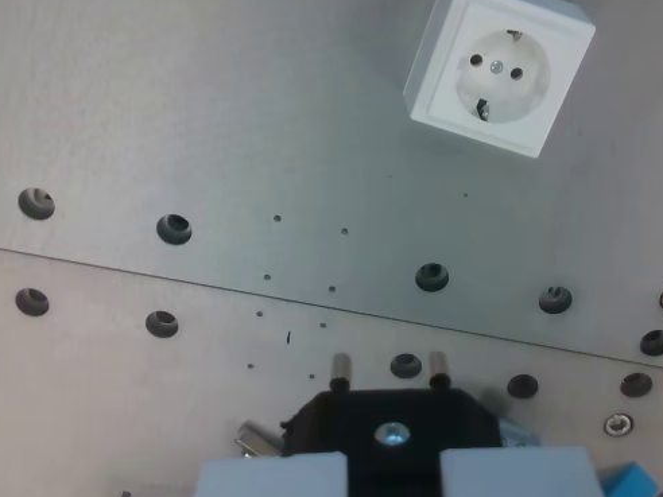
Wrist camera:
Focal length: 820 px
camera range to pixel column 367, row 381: 47.8 cm
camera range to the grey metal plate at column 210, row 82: 40.1 cm
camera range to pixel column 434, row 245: 43.5 cm
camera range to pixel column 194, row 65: 39.8 cm
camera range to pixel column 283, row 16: 38.5 cm
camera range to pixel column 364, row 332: 46.2 cm
